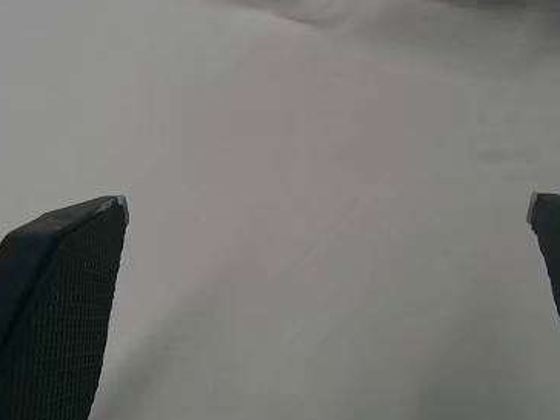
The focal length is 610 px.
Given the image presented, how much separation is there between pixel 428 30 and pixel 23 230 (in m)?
0.206

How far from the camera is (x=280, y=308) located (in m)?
0.149

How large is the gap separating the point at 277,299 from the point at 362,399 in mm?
33

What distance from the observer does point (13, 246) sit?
75 mm

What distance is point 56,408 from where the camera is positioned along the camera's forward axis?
0.242 feet

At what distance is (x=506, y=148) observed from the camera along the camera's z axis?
18.9 centimetres

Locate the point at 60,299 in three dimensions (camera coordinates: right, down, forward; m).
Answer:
(-0.027, 0.011, 0.075)

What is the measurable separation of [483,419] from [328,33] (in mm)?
172

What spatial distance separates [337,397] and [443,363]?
23 millimetres

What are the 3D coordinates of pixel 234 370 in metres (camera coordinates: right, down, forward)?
(-0.010, 0.035, 0.136)

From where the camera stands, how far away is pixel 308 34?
0.247 m

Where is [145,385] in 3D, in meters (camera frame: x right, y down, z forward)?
(-0.029, 0.037, 0.132)

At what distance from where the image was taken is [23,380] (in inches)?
2.60

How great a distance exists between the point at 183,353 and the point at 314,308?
3.2 cm

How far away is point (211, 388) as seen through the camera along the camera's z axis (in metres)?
0.132

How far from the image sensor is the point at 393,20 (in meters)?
0.253

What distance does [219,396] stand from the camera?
131 millimetres

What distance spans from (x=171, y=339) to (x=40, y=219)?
0.062m
